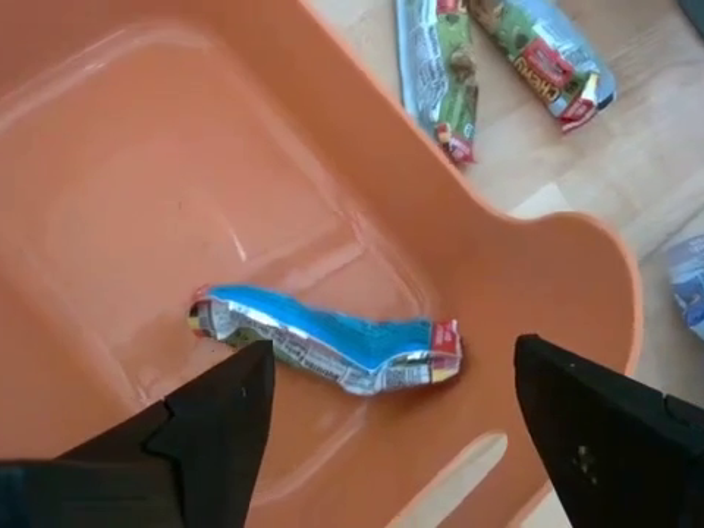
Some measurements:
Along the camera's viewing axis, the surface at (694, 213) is 30 centimetres out.
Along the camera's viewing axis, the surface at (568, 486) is 9 centimetres out.
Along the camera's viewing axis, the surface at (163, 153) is 25 centimetres out.
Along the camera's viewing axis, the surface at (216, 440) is 7 centimetres out.
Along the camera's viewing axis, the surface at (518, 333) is 20 centimetres out.
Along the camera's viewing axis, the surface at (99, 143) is 25 centimetres out.
